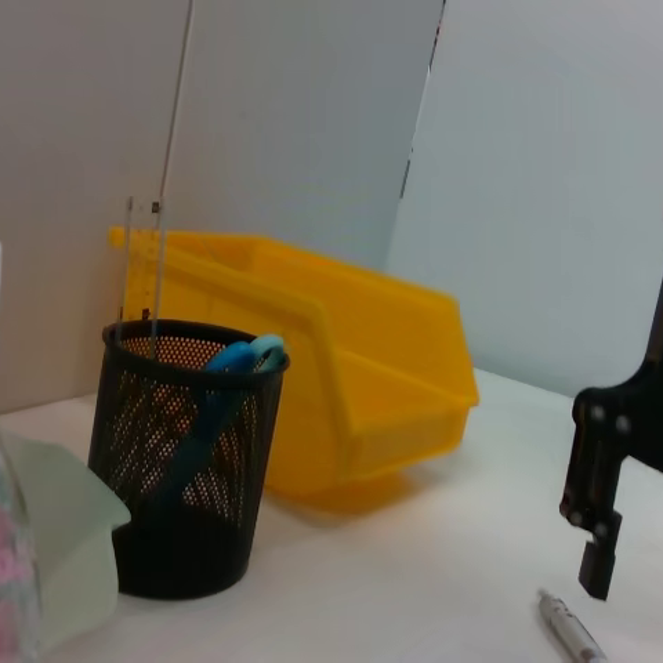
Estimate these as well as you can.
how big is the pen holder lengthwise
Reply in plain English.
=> Best guess, 12.9 cm.
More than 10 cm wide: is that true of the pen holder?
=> nope
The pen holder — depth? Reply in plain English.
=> About 34.9 cm from the camera.
